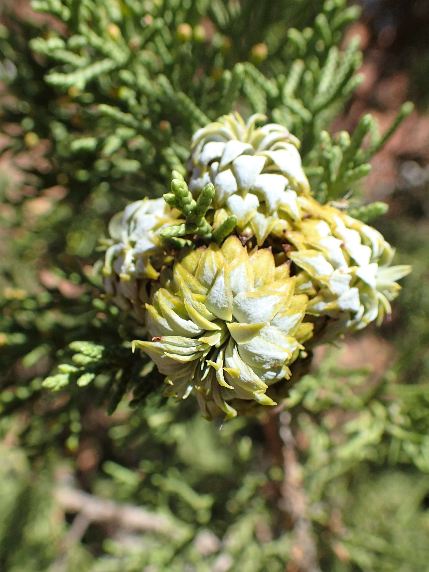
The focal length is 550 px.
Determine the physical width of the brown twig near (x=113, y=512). 0.004 metres or so.
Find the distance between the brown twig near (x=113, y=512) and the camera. I'd estimate 0.112 metres.
